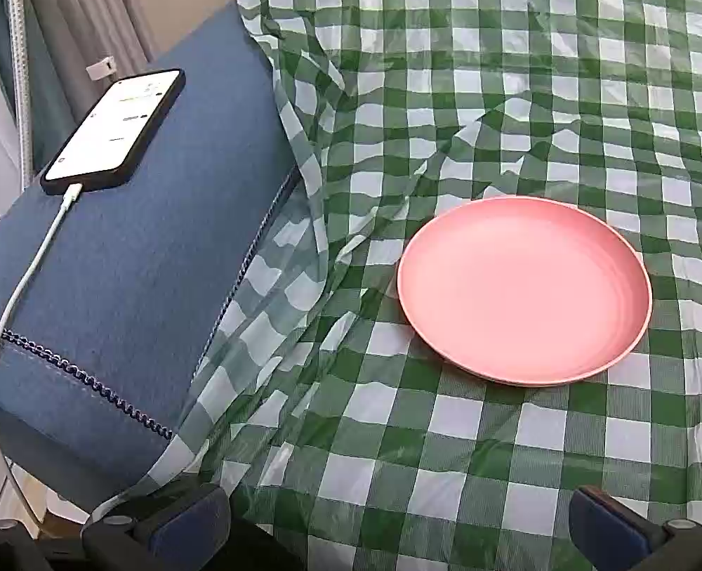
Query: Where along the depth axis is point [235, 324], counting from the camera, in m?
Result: 0.384 m
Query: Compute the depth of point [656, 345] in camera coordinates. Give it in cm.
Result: 34.2 cm
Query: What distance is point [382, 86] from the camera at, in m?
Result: 0.597 m
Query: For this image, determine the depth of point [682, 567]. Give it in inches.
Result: 2.5 in
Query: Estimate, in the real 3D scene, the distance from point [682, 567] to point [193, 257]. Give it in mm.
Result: 345 mm
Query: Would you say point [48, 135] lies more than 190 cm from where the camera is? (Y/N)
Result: N
